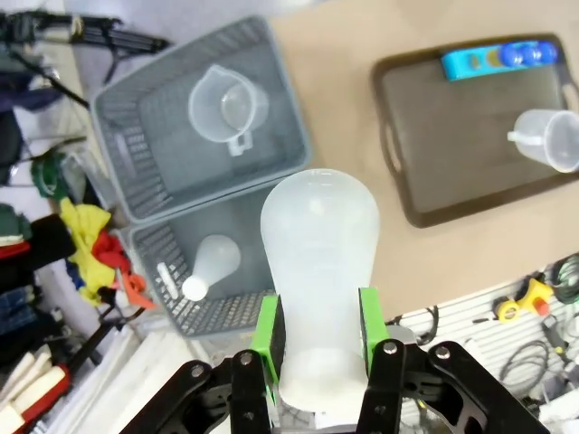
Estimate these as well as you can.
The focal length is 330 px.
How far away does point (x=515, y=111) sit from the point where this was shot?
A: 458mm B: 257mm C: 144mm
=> A
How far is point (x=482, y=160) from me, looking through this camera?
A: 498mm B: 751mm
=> A
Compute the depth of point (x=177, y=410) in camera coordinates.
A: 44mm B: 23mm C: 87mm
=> C
